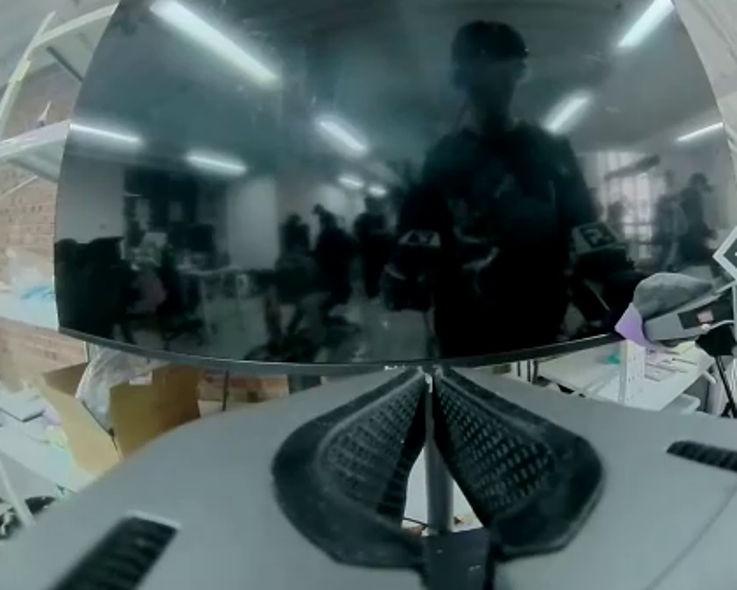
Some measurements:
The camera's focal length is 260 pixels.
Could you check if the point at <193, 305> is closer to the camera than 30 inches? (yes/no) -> Yes
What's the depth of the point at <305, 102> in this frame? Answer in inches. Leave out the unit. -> 9.2
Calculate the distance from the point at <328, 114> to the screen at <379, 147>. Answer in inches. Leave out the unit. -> 2.6
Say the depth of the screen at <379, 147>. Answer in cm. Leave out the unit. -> 23.3
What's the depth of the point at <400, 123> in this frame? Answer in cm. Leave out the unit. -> 22.2
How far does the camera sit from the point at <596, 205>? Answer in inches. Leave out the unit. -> 8.3
